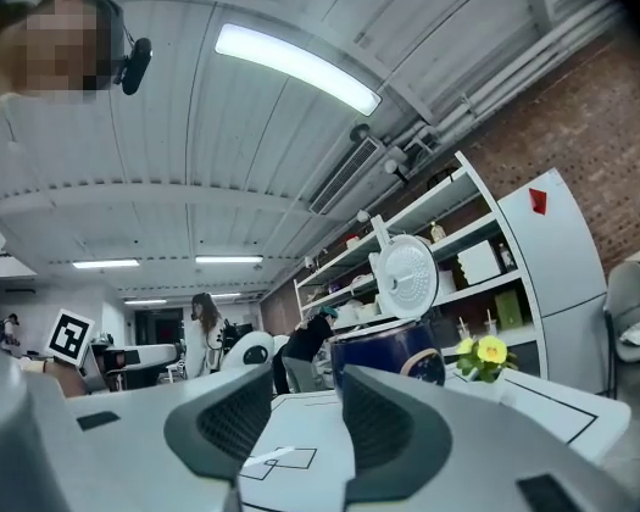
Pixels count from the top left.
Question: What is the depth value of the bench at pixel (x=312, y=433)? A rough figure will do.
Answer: about 0.33 m

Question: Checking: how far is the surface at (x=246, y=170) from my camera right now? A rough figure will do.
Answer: about 1.96 m

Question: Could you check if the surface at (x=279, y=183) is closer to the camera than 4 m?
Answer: yes

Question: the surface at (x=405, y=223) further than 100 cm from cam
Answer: yes

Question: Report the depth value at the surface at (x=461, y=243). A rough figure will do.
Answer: about 1.37 m

